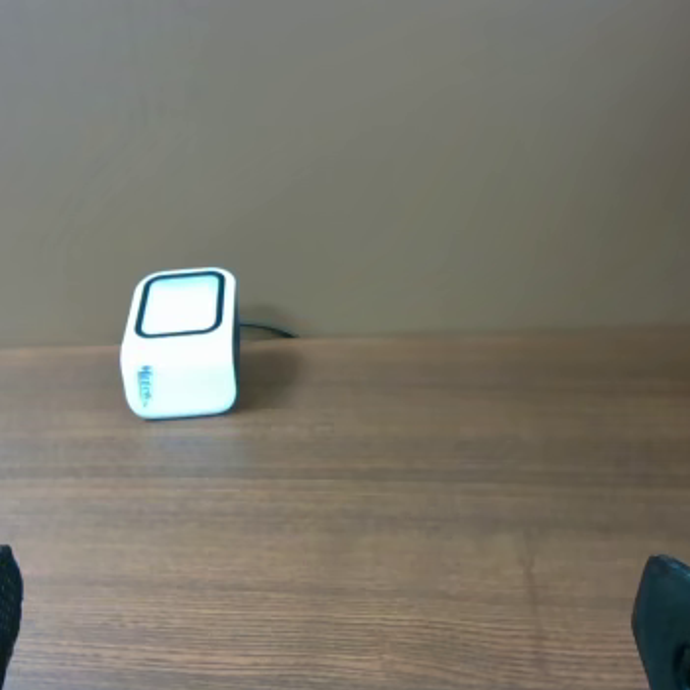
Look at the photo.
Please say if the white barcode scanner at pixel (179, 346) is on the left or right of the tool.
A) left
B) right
A) left
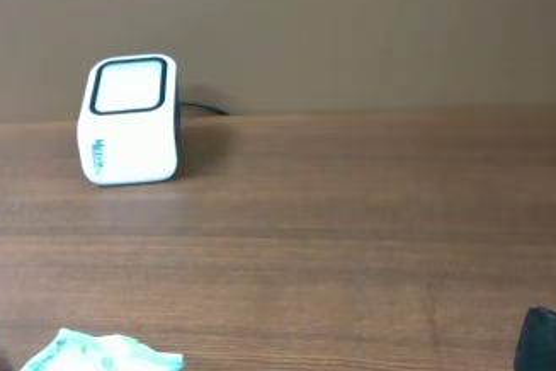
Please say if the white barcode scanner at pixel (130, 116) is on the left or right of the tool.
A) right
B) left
B) left
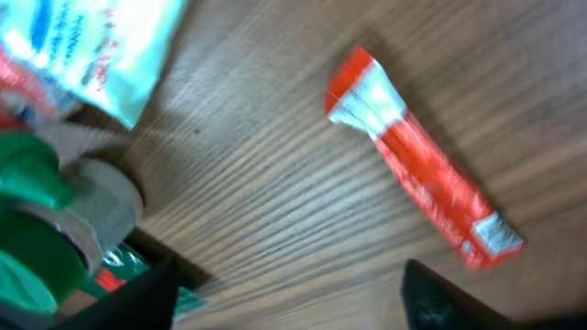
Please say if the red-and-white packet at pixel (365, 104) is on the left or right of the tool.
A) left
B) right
B) right
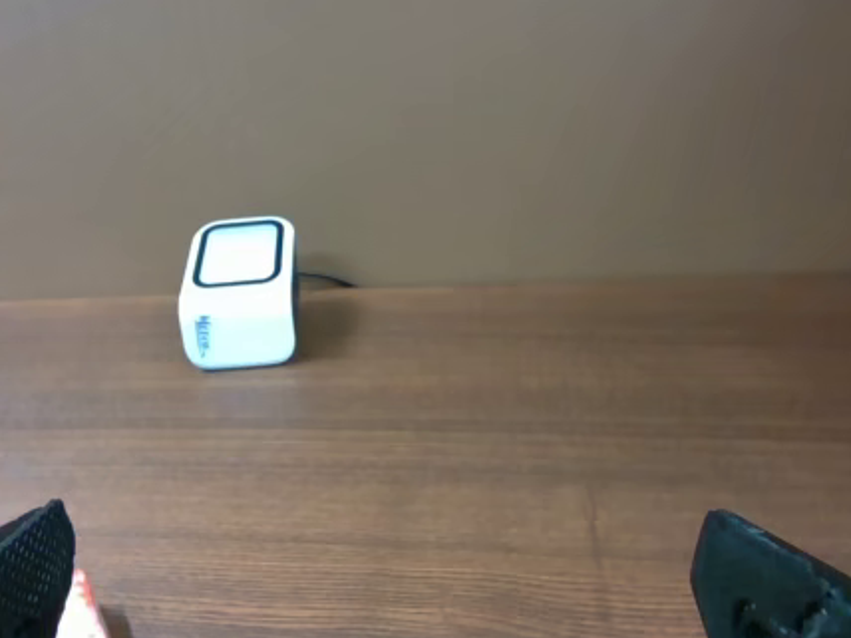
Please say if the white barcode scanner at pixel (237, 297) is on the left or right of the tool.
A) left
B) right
A) left
